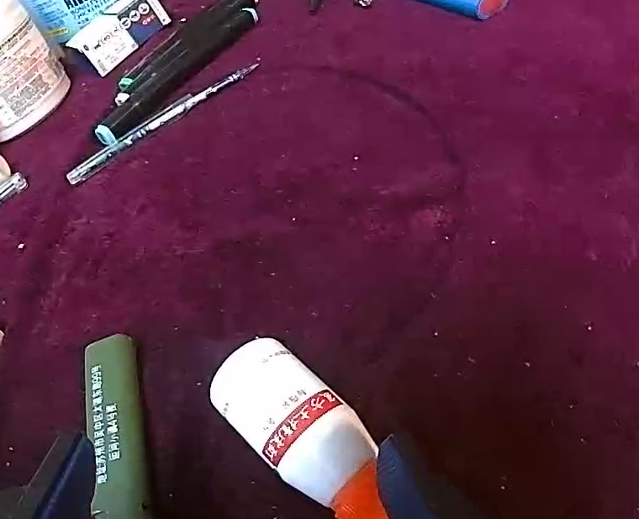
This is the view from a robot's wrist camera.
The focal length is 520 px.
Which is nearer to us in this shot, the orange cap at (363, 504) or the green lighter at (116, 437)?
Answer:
the orange cap
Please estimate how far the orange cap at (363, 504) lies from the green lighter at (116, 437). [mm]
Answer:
approx. 85 millimetres
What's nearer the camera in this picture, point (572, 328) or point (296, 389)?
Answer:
point (296, 389)
